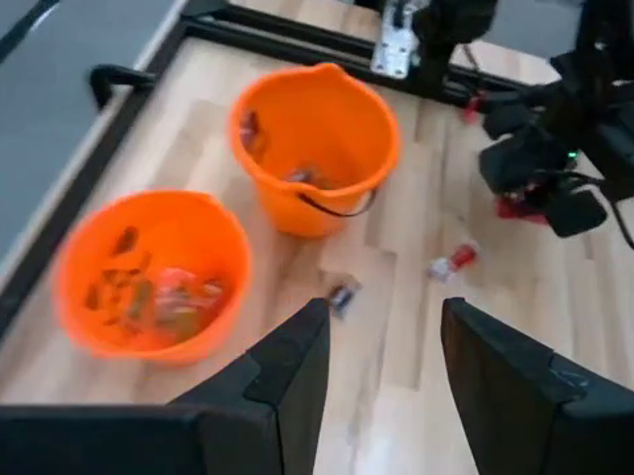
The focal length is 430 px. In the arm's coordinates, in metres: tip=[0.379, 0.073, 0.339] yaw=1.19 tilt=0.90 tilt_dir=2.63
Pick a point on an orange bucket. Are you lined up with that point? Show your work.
Orange bucket: at (313, 126)
Spot straight below the gripper: (301, 449)
Gap right in the image: about -0.011 m, after correcting for the viewing angle (in raw pixels, the point is right of the landing spot)
Gap up in the image: about 0.338 m
Image right, in the arm's axes = (cos(yaw), sin(yaw)) = (cos(1.19), sin(1.19)) = (0.372, 0.928)
Image up, in the arm's axes = (-sin(yaw), cos(yaw)) = (-0.928, 0.372)
Move = gap right * image right + gap up * image up = -0.011 * (0.372, 0.928) + 0.338 * (-0.928, 0.372) = (-0.318, 0.116) m
Target = tip + move = (0.379, 0.073) + (-0.318, 0.116) = (0.061, 0.189) m
Distance to move = sqrt((-0.318)^2 + 0.116^2) = 0.338 m
Lined up (within 0.02 m)? 0.338 >= 0.02, so no
